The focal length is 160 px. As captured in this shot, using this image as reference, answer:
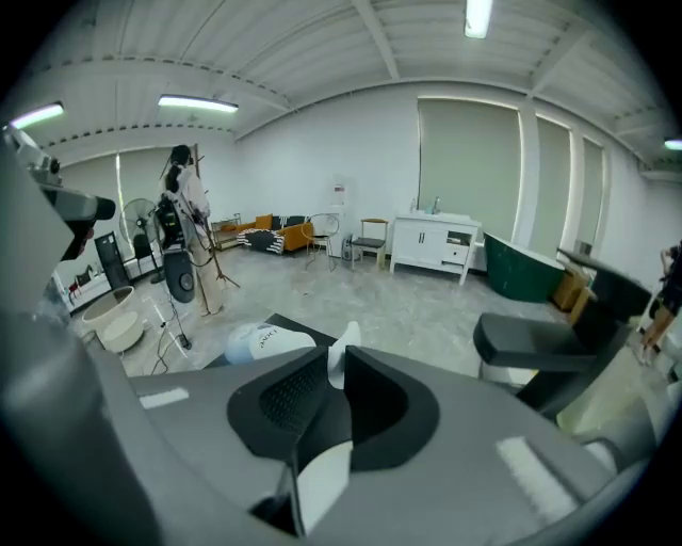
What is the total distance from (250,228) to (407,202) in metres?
3.200

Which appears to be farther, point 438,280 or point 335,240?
point 335,240

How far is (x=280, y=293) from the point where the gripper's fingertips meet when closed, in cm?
175.4

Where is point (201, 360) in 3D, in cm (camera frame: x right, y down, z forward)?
(-97.7, 66.9, 88.0)

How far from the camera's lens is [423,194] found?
6.770 feet

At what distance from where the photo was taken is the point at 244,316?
137.1cm

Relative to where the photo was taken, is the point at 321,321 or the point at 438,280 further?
the point at 438,280

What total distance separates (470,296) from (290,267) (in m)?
2.382

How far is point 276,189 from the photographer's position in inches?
121.68

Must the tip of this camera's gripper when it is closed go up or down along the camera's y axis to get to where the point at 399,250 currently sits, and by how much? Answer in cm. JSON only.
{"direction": "up", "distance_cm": 28.8}

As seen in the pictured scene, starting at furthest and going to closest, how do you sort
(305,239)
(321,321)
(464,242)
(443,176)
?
(305,239) → (443,176) → (464,242) → (321,321)

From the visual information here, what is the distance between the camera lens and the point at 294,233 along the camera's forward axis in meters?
2.650

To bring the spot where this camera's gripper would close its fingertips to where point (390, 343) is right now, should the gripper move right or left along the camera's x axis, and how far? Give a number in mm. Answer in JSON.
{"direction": "right", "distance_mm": 404}

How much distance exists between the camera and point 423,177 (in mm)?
1971

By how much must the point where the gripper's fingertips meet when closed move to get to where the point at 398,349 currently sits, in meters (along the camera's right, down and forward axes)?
(0.447, 0.530, 0.959)

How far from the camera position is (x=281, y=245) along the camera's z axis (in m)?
2.589

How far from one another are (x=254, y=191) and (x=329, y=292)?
323.8 centimetres

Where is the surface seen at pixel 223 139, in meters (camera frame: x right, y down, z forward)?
(-2.702, -3.077, 2.770)

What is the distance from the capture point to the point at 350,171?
2.363m

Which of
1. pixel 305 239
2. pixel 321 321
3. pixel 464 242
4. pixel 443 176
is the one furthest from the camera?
pixel 305 239

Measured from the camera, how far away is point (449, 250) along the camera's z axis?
169.4 cm

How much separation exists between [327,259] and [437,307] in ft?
5.567

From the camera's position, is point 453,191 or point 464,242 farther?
point 453,191

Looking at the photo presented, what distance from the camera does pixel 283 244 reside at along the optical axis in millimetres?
2604

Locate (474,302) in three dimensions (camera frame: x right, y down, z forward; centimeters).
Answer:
(148.9, 36.5, 143.3)

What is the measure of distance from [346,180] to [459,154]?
1.717 m

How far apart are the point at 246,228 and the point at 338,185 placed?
2.384m
